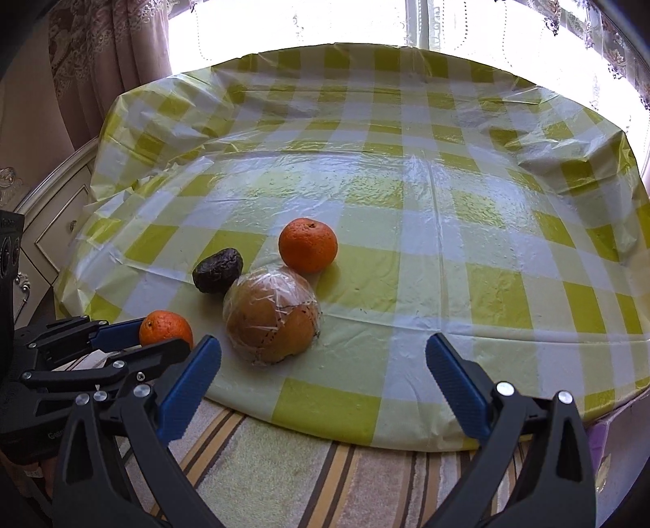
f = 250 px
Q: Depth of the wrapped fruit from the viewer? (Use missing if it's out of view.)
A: 5.2 in
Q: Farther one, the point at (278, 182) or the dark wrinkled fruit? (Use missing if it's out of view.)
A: the point at (278, 182)
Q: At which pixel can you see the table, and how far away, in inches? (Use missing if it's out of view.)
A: (467, 260), 7.1 in
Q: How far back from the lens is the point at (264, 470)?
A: 3.6 in
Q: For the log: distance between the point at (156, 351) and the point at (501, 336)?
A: 8.5 in
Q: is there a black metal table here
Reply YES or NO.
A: NO
